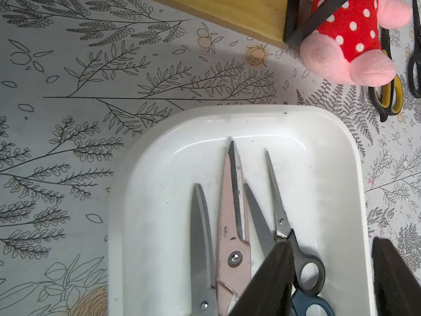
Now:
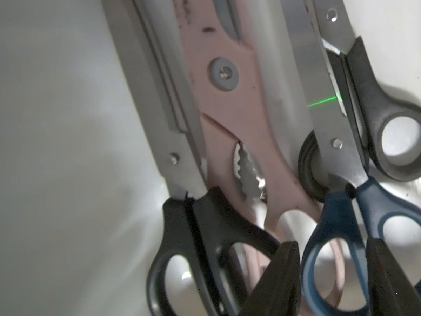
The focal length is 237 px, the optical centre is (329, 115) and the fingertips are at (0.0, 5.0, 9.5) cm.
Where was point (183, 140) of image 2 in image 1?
[212, 292]
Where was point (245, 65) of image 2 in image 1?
[245, 253]
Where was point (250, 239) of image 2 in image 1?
out of view
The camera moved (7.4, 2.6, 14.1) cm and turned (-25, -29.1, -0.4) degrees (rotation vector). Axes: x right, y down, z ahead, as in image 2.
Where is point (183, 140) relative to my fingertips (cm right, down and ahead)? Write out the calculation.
Same point in image 1: (212, 292)
Lens distortion: small
Corrected for the turn = (212, 292) rotated by (25, 29.1, 0.4) degrees = (350, 154)
Disparity in x = 350 − 183 = 167 px
Pixels from centre = 350 − 329 = 21 px
Depth = (focal length × move right − pixels from centre × move ahead) / disparity = (237 × 7.4 − 21 × 14.1) / 167 = (1753.8 − 296.1) / 167 = 1457.7 / 167 = 8.7 cm
Right of the camera = (x − centre x) × depth / focal length = (183 − 329) × 8.7 / 237 = -5.4 cm
Down from the camera = (y − centre y) × depth / focal length = (140 − 115) × 8.7 / 237 = 0.9 cm
From the fingertips = (right, down, depth) − fingertips = (-5.4, 0.9, 8.7) − (0.0, 5.0, 9.5) = (-5.4, -4.1, -0.8) cm
Would the fingertips close on that exact spot? no
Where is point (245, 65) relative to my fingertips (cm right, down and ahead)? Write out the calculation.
Same point in image 1: (245, 253)
Lens distortion: small
Corrected for the turn = (245, 253) rotated by (25, 29.1, 0.4) degrees = (373, 132)
Disparity in x = 373 − 245 = 128 px
Pixels from centre = 373 − 329 = 44 px
Depth = (focal length × move right − pixels from centre × move ahead) / disparity = (237 × 7.4 − 44 × 14.1) / 128 = (1753.8 − 620.4) / 128 = 1133.4 / 128 = 8.9 cm
Right of the camera ≈ -3.1 cm
Down from the camera ≈ -1.7 cm
From the fingertips = (right, down, depth) − fingertips = (-3.1, -1.7, 8.9) − (0.0, 5.0, 9.5) = (-3.1, -6.7, -0.6) cm
Would the fingertips close on that exact spot? no
